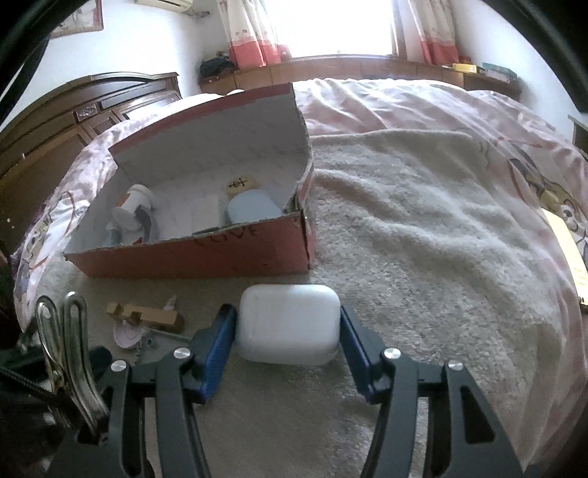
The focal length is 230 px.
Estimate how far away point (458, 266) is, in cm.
12.2
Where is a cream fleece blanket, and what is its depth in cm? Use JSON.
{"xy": [423, 228], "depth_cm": 15.4}
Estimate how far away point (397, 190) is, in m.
0.184
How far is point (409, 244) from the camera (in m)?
0.147
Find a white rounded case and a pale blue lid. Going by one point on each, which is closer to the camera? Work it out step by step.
White rounded case: at (289, 324), depth ≈ 10.3 cm
Pale blue lid: at (254, 210), depth ≈ 17.7 cm
Depths: 10.3 < 17.7
Closer: white rounded case
